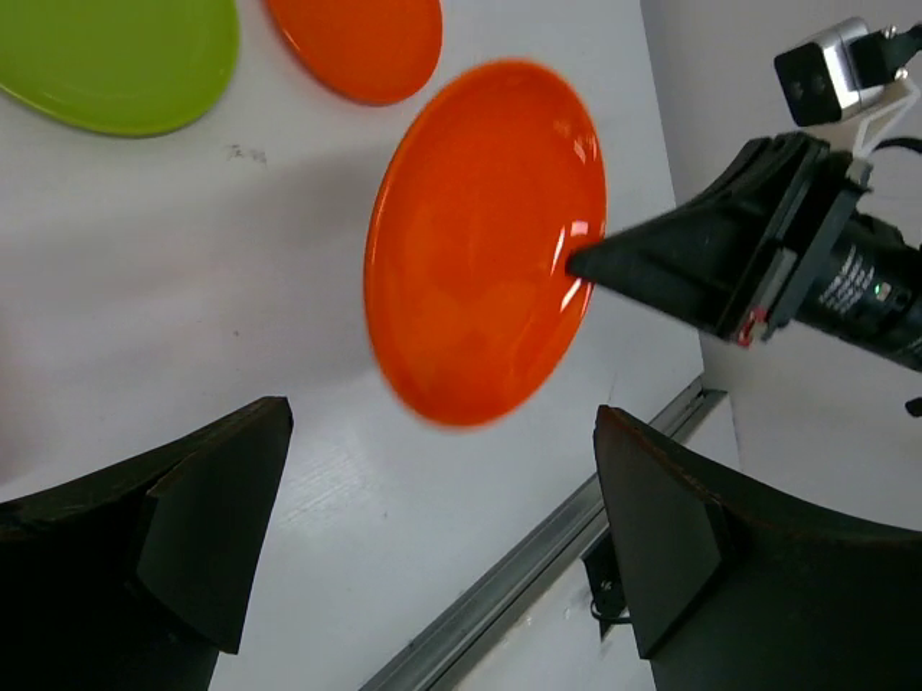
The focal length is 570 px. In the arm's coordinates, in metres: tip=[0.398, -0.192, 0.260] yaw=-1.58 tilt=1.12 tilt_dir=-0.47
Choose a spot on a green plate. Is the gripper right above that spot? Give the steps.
Green plate: at (133, 68)
Where the gripper would land: (168, 394)
Offset right in the image ≈ -0.029 m
Offset up in the image ≈ 0.181 m
Image right, in the arm's axes = (cos(yaw), sin(yaw)) = (cos(-1.58), sin(-1.58)) = (-0.009, -1.000)
Image up, in the arm's axes = (-sin(yaw), cos(yaw)) = (1.000, -0.009)
Move = offset right × image right + offset up × image up = -0.029 × (-0.009, -1.000) + 0.181 × (1.000, -0.009) = (0.181, 0.027) m
Goal = tip + move = (0.398, -0.192) + (0.181, 0.027) = (0.579, -0.165) m
Distance to move = √(0.181² + 0.027²) = 0.183 m
Lined up (within 0.02 m)? 0.183 ≥ 0.02, so no
